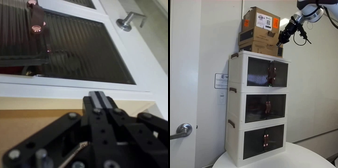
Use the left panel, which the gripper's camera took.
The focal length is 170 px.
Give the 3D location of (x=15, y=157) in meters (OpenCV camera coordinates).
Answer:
(-0.033, 0.035, 0.079)

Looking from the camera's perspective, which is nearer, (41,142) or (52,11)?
(41,142)

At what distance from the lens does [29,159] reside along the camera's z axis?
0.260 ft

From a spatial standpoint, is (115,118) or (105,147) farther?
(115,118)

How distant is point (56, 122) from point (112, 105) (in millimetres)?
54

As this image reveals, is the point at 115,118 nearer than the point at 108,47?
Yes

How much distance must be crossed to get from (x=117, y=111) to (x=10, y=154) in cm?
8.0

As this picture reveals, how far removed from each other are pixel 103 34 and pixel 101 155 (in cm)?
42.5

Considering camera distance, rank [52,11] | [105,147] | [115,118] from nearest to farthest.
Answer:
1. [105,147]
2. [115,118]
3. [52,11]

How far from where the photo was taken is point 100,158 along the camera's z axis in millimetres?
77

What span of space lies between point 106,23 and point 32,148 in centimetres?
46.7

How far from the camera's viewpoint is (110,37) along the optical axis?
470 mm

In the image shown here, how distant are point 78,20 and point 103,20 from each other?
0.087 metres

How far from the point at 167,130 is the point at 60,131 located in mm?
67

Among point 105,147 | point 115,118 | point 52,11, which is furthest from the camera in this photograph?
point 52,11

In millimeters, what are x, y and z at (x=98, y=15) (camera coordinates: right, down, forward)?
(42, -199, 506)

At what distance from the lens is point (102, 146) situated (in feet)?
0.284

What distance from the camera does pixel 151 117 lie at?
126 mm

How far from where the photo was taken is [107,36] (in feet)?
1.544

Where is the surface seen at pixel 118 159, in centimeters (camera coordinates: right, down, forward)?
(1.5, 3.3, 7.6)

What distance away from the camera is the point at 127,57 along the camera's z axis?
44.1 centimetres

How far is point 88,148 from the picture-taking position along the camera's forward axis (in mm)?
96

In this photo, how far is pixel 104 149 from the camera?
0.277 ft
